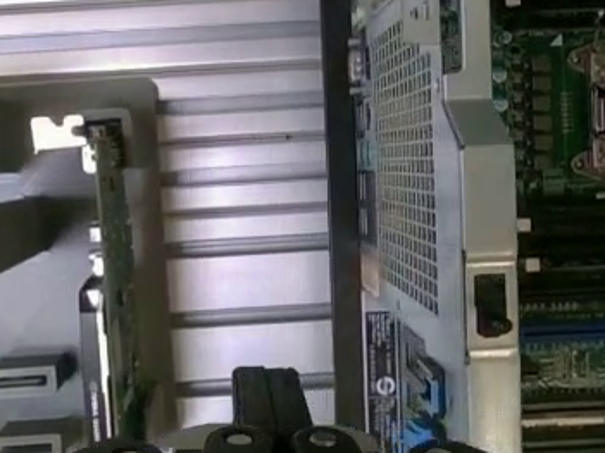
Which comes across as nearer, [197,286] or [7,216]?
[7,216]

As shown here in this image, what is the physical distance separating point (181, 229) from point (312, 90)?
0.106 m

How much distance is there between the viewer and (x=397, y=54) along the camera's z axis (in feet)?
0.917

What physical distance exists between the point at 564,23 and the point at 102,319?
0.279 meters

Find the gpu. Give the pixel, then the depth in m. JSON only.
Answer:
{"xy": [116, 278], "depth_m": 0.307}

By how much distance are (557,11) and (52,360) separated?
323 millimetres

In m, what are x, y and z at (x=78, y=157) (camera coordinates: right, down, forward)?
(-0.121, -0.037, 0.357)

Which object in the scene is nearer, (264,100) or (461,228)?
(461,228)

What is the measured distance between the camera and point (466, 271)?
0.720 feet

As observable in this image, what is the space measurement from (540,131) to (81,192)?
9.68 inches

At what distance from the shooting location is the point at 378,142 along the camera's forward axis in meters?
0.317

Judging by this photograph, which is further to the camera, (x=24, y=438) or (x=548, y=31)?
(x=548, y=31)

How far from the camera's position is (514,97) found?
0.371m

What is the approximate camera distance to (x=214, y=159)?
37.2cm

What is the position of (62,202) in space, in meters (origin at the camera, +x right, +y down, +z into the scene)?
(-0.130, -0.013, 0.358)

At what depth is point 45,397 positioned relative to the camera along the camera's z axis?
0.366 m

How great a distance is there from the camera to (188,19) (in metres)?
0.364

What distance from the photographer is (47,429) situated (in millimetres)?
353
